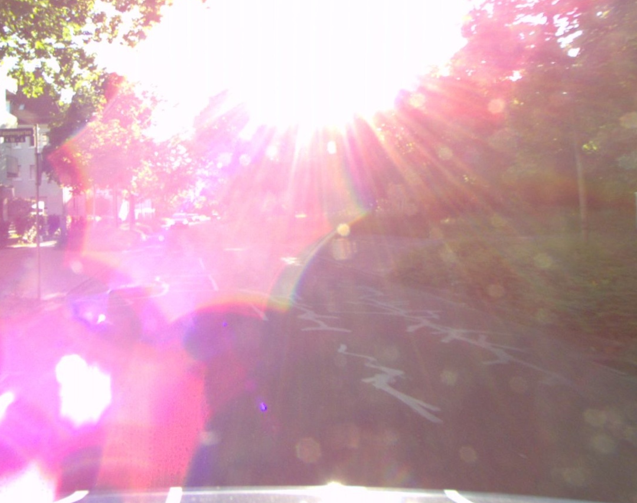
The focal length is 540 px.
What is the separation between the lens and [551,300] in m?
8.15

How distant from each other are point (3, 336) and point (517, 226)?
79.2 ft

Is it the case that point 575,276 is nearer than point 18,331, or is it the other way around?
point 18,331

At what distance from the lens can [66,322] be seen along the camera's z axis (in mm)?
7804

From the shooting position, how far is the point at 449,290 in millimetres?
11307

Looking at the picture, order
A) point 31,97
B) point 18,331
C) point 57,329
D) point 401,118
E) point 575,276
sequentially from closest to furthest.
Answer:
point 18,331, point 57,329, point 575,276, point 31,97, point 401,118

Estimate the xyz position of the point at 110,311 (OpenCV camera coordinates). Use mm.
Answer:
(-3637, 1062, 8838)

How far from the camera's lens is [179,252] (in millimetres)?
21033

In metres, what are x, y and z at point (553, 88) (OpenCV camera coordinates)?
(3.31, -2.46, 9.10)

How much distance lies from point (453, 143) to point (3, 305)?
1002 inches

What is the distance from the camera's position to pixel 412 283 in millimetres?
12066

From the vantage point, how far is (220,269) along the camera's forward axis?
49.7 feet

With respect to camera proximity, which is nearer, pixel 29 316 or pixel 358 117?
pixel 29 316

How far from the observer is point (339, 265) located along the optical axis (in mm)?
17163

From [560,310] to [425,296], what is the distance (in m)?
3.15

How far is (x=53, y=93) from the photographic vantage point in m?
10.2

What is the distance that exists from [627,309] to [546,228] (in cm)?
2015

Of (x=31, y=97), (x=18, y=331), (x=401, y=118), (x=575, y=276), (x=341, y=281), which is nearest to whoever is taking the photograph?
(x=18, y=331)

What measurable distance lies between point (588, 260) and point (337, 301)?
3844 millimetres

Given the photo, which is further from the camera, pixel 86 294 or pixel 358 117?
pixel 358 117

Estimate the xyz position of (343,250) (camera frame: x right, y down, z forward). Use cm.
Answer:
(69, -5, 2119)

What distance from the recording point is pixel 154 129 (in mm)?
40710

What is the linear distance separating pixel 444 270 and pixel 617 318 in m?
4.76
